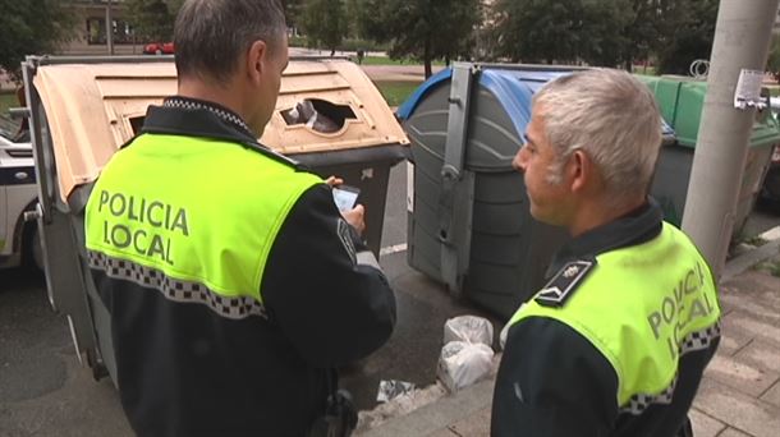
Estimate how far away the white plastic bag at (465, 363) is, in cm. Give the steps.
Opposite edges: (437, 366), (494, 365)
Physical size ≈ 30.1 cm
Apparent size = sqrt((494 - 437)^2 + (366 - 365)^2) = 57 px
Focal length ≈ 670 px
Depth = focal length * physical size / apparent size = 670 * 30.1 / 57 = 353.8 cm
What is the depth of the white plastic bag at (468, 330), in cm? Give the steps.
Opposite edges: (443, 328), (493, 331)
Physical size ≈ 29.5 cm
Apparent size = sqrt((493 - 443)^2 + (331 - 328)^2) = 50 px
Depth = focal length * physical size / apparent size = 670 * 29.5 / 50 = 395.3 cm
